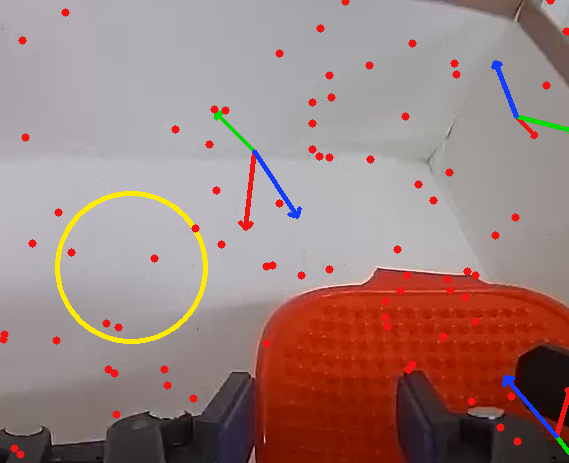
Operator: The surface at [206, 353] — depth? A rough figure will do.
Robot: 10 inches
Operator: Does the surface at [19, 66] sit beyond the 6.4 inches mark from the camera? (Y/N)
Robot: Y
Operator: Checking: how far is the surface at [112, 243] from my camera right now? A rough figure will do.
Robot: 10 inches
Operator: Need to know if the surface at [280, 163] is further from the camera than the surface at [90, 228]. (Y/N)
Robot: Y
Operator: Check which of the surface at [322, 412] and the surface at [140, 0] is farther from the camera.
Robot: The surface at [140, 0]
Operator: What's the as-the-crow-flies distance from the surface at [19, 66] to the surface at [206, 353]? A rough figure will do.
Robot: 5 inches
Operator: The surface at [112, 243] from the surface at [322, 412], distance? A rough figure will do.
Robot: 6 inches
